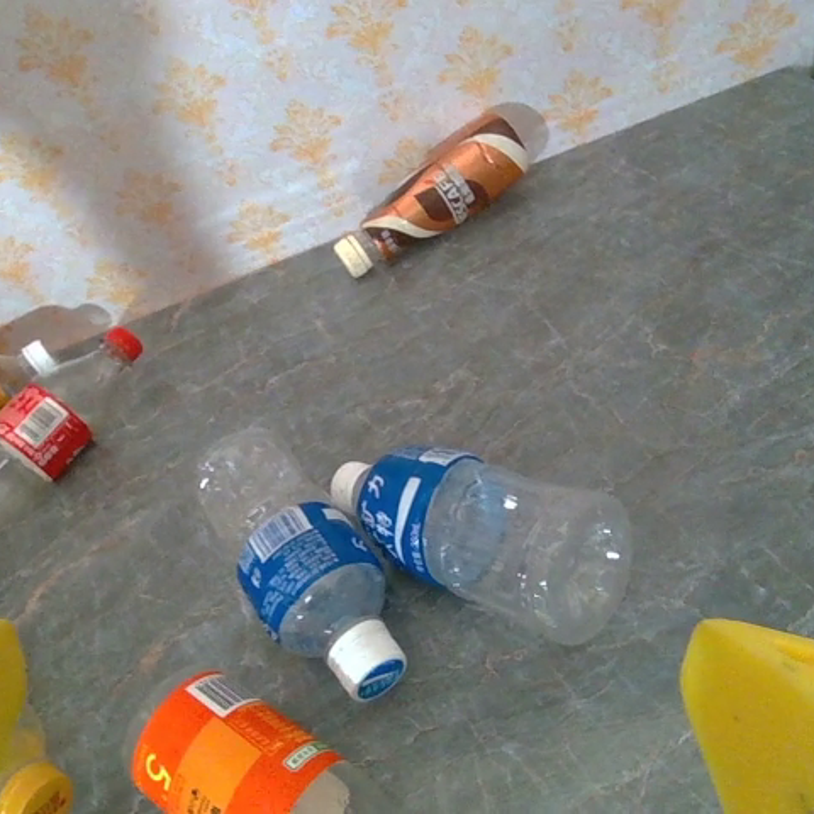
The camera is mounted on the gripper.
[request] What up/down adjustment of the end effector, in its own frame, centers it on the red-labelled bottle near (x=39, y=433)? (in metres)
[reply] Down by 0.155 m
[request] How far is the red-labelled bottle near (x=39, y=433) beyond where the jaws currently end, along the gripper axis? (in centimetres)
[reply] About 34.7 cm
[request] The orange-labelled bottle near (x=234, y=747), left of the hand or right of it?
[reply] Left
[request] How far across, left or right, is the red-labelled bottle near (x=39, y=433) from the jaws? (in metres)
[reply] Left by 0.224 m
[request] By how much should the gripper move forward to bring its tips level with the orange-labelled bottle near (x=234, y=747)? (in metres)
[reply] About 0.110 m
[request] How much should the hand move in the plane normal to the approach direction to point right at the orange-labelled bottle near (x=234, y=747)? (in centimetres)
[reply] Left by 4.7 cm and down by 17.0 cm
